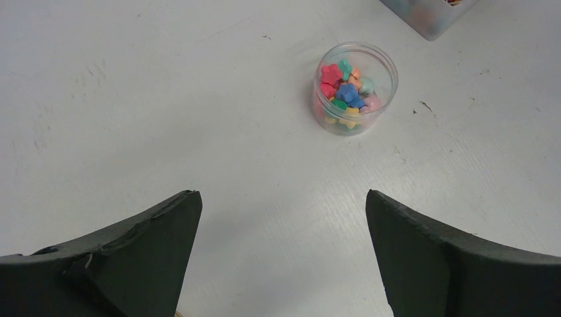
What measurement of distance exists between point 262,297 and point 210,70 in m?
0.27

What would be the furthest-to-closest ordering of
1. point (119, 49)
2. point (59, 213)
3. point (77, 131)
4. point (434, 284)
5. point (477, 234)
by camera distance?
point (119, 49) → point (77, 131) → point (59, 213) → point (477, 234) → point (434, 284)

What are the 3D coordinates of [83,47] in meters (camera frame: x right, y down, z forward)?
(-0.271, -0.154, 0.382)

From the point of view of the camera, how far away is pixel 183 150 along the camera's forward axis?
341mm

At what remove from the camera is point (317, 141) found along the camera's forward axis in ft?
1.10

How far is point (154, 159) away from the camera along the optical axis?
0.34 m

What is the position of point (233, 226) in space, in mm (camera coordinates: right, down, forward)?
(-57, 72, 318)

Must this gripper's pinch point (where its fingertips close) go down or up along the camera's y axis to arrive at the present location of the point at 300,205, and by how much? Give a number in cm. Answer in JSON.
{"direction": "down", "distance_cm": 3.0}

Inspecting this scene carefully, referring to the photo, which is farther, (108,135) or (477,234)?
(108,135)

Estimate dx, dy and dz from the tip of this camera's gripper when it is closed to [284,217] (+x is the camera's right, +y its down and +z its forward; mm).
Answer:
(1, 43, 168)

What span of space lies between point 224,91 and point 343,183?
18.2cm

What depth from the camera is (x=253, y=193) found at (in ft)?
1.06

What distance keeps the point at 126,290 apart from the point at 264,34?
35.2 cm

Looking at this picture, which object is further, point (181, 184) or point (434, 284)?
point (181, 184)

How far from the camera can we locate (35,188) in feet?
1.12

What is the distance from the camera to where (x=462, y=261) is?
0.07 metres

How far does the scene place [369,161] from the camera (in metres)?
0.33

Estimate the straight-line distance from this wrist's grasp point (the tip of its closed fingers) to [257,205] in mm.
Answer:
177

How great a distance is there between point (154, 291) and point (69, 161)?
33.3cm

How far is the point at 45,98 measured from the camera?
0.37 m

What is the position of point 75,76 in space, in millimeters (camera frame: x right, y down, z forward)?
(-274, -111, 372)

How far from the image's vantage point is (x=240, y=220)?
0.32m

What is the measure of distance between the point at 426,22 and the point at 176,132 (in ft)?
1.07

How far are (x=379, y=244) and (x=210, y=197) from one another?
0.773ft

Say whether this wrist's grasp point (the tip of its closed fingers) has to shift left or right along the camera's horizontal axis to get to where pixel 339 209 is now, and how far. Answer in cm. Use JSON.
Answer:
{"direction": "right", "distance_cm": 6.2}

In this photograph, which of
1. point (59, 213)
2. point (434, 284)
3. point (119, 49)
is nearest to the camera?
point (434, 284)
